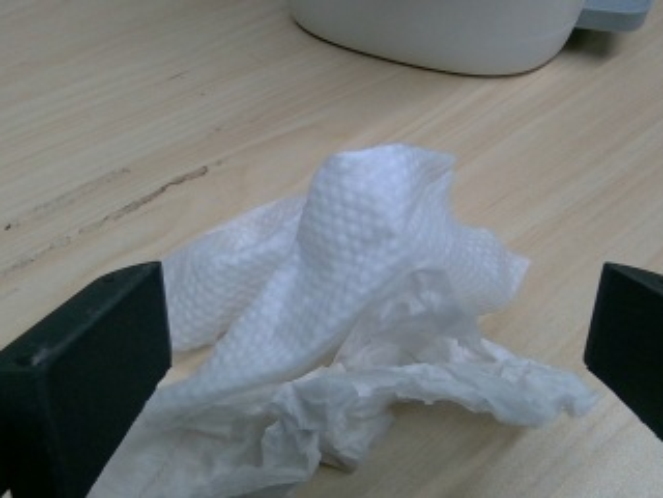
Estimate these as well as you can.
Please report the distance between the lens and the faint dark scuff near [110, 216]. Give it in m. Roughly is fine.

I'd say 0.20 m.

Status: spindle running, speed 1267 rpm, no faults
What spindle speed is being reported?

1267 rpm

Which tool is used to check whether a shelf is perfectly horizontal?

A spirit level

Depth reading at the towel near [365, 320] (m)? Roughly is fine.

Roughly 0.12 m.

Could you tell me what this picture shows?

Crumpled white tissue-like sheets lie on a light wood-grain surface between two dark gripper fingers, with part of a pale rounded container behind them.

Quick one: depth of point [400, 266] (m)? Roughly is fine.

0.11 m or so.

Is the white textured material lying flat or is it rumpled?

It is crumpled and bunched up.

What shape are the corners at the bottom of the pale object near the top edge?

They are smoothly rounded.

